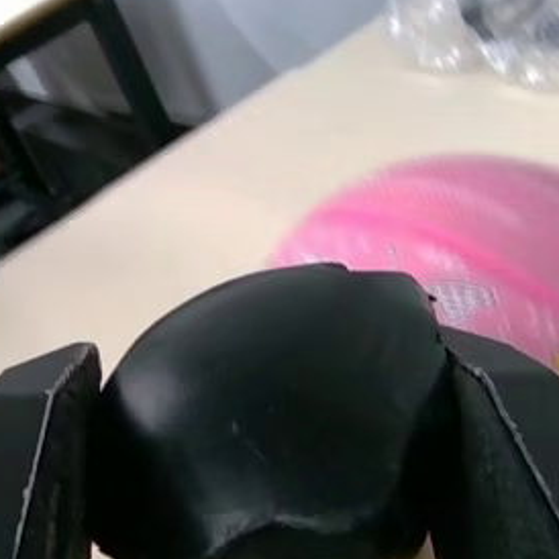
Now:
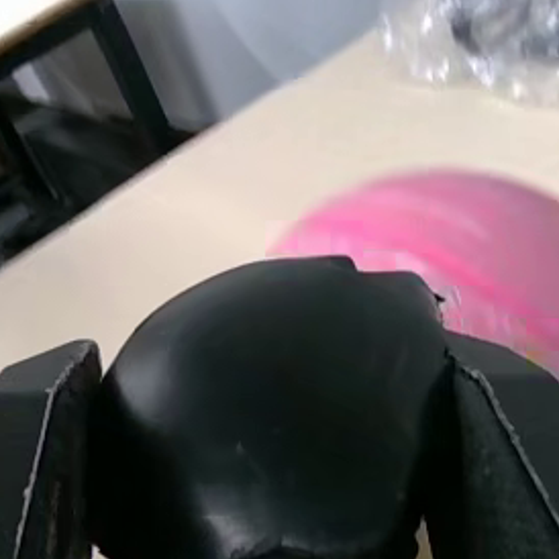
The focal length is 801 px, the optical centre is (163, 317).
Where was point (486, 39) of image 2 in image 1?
[498, 24]
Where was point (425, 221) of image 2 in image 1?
[454, 207]
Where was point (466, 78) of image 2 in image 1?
[477, 64]
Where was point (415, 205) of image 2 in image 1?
[442, 189]
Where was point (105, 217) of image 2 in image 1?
[102, 211]
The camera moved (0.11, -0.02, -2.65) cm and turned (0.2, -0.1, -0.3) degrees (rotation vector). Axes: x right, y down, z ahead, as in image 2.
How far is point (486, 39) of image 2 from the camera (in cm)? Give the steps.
In image 1: (498, 24)
Lens distortion: small
Corrected for the turn = (498, 24) rotated by (-0.2, 0.1, 0.3) degrees = (501, 29)
Shift in x = 501 - 486 = 15 px
Pixels from centre = 501 - 163 = 338 px
Depth = (focal length × move right - pixels from centre × move ahead) / shift = (801 × 0.11 - 338 × (-2.65)) / 15 = (88.11 - (-895.7)) / 15 = 983.81 / 15 = 65.6 cm
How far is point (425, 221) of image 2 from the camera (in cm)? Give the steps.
In image 1: (454, 207)
Lens distortion: small
Corrected for the turn = (454, 207) rotated by (-0.2, 0.1, 0.3) degrees = (456, 211)
Shift in x = 456 - 425 = 31 px
Pixels from centre = 456 - 163 = 293 px
Depth = (focal length × move right - pixels from centre × move ahead) / shift = (801 × 0.11 - 293 × (-2.65)) / 31 = (88.11 - (-776.45)) / 31 = 864.56 / 31 = 27.9 cm
